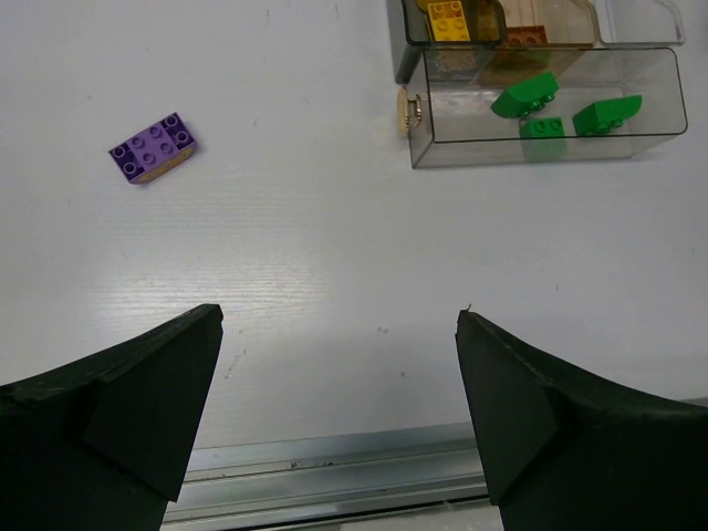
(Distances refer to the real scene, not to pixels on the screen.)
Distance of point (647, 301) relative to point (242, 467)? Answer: 389 mm
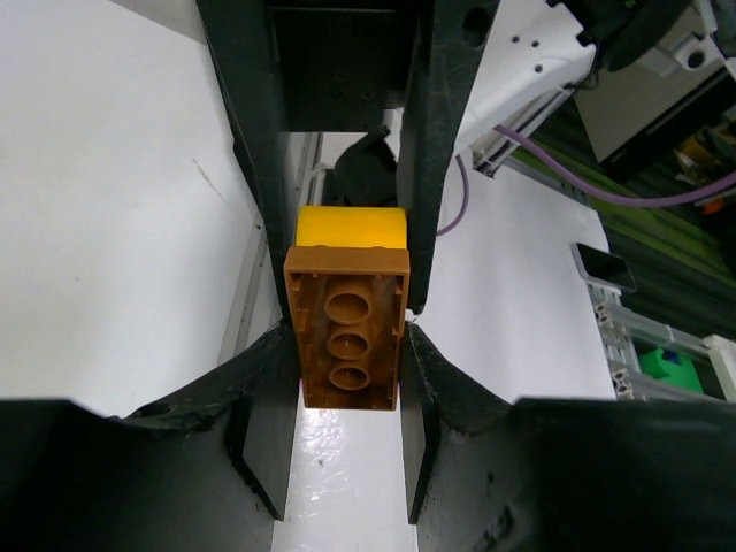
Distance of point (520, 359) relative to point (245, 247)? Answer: 390 mm
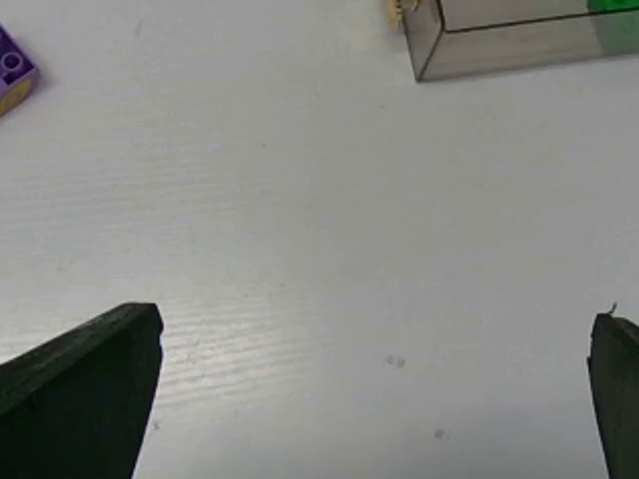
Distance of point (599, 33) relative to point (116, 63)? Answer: 244 mm
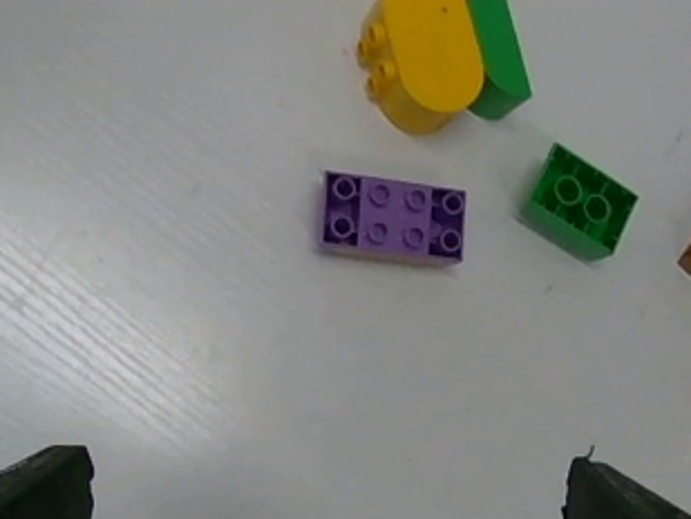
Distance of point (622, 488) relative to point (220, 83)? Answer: 300 mm
